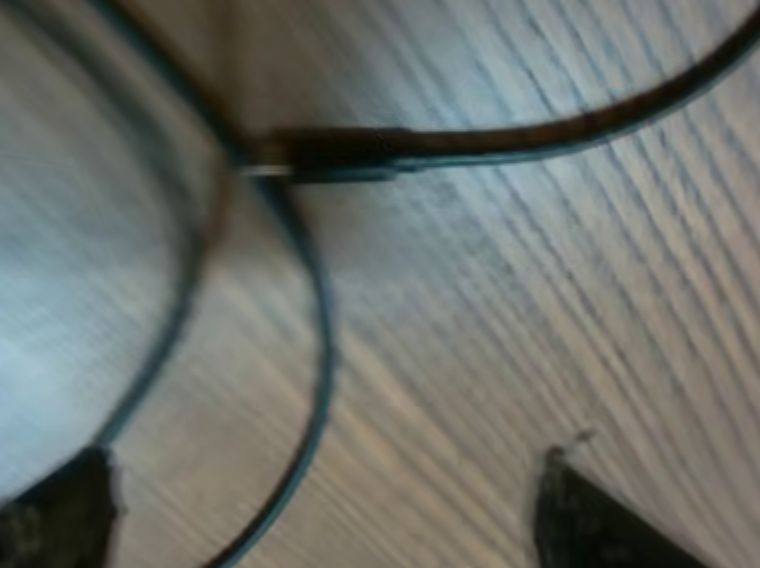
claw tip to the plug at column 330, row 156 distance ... 7 cm.
